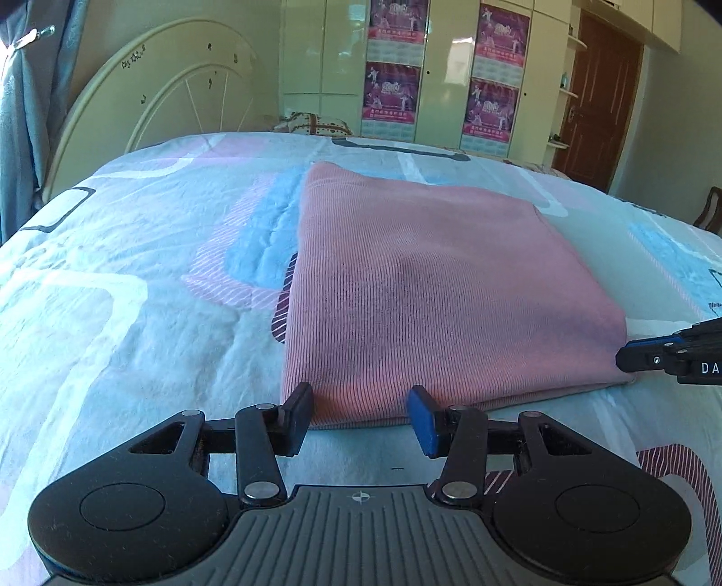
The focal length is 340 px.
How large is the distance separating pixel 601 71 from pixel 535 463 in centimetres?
367.5

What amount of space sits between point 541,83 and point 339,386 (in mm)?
2765

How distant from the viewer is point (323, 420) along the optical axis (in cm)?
14.8

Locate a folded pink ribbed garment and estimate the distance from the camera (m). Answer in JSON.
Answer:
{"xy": [429, 288], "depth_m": 0.186}

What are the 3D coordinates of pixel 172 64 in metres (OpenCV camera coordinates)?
(-0.584, -0.768, 0.707)

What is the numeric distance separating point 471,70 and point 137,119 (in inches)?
85.18

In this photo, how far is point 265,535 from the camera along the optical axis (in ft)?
0.16

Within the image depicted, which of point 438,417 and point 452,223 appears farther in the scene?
point 452,223

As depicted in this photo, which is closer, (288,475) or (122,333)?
(288,475)

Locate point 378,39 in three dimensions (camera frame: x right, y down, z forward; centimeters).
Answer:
(11.3, -183.4, 171.5)

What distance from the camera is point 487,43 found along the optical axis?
65.81 inches

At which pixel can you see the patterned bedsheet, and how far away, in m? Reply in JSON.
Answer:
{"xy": [135, 270], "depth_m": 0.225}

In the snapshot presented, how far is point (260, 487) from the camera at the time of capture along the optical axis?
62 mm

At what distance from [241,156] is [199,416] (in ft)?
1.47

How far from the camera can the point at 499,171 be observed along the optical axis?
51.0 cm

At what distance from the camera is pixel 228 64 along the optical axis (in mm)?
1064

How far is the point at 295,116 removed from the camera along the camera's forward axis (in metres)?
1.52

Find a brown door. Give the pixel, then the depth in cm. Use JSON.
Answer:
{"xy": [595, 104], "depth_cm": 215.8}

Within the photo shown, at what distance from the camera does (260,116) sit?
5.284 ft

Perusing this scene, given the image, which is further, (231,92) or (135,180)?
(231,92)
